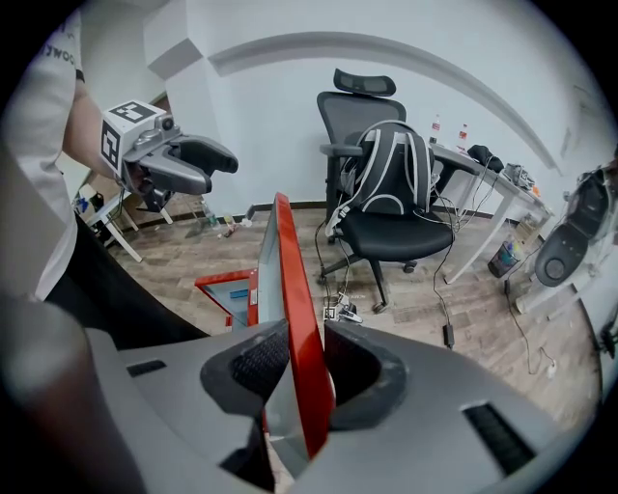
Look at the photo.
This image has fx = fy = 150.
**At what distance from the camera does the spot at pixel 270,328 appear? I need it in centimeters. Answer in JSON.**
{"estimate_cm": 9.0}

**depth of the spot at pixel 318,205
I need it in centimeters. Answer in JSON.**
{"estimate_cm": 147.4}

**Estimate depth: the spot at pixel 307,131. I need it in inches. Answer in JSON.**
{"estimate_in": 38.7}

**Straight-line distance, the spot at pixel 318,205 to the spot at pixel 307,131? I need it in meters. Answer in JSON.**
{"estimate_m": 0.704}

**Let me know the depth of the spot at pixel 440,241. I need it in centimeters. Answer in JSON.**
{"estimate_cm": 47.4}

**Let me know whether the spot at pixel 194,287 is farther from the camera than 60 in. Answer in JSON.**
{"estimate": false}

